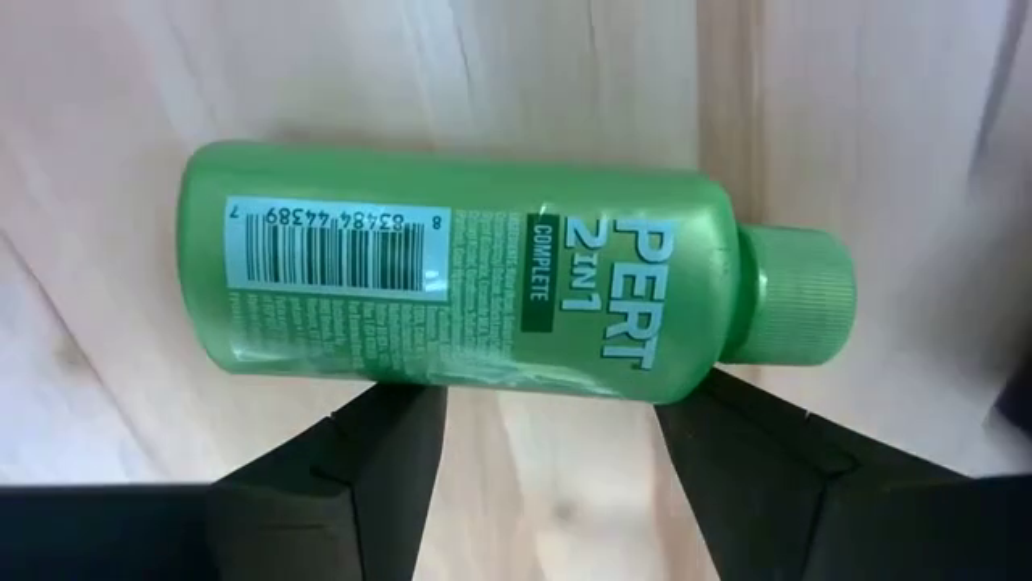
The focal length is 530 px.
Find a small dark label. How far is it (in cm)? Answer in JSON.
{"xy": [542, 223], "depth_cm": 6.3}
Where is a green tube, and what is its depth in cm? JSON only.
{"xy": [384, 267], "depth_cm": 6.4}
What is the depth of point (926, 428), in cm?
10.9
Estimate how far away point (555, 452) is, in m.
0.116
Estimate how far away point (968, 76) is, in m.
0.077
